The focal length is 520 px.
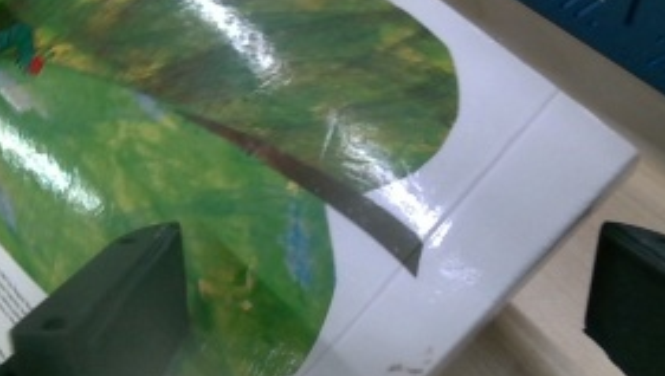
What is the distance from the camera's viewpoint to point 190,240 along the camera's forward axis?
0.106 meters

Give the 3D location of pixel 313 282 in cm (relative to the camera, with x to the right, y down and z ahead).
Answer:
(-0.4, 1.8, 9.9)

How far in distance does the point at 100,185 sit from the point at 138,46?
32 mm

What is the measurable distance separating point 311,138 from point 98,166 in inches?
1.87

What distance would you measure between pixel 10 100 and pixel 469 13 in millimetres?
160

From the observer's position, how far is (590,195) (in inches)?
3.37

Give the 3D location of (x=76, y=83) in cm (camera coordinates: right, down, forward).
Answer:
(-5.7, -2.3, 11.6)

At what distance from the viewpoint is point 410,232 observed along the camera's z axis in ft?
0.321

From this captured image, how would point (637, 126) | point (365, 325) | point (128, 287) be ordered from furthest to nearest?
1. point (637, 126)
2. point (365, 325)
3. point (128, 287)

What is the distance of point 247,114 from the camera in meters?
0.107

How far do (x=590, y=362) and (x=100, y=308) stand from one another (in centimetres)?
11.5

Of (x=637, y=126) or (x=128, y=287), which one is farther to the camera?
(x=637, y=126)

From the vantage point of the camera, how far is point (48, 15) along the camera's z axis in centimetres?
12.1

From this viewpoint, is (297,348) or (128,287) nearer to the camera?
(128,287)

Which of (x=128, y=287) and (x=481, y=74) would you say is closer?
(x=128, y=287)

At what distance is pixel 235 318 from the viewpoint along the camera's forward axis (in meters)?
0.102

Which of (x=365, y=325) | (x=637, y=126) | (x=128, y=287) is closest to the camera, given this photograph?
(x=128, y=287)

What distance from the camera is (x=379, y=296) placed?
0.317 ft

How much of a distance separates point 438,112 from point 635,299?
4.9 centimetres

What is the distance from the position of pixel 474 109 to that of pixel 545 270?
0.066 meters

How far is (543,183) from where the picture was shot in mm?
85

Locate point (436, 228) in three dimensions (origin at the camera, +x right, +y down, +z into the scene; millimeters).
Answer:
(20, 8, 97)

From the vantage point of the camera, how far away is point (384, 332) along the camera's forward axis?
0.096 metres
